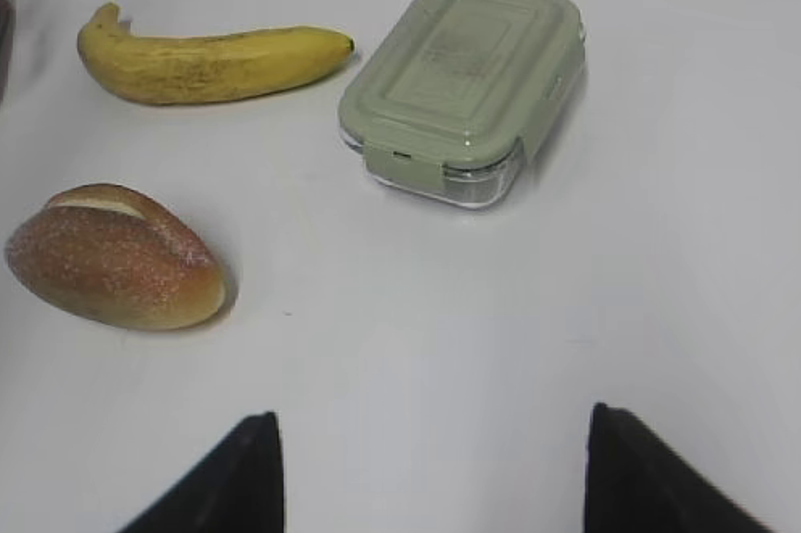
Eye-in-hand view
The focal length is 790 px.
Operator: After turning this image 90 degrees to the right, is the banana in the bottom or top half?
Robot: Top
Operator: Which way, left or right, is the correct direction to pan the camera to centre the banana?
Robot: Left
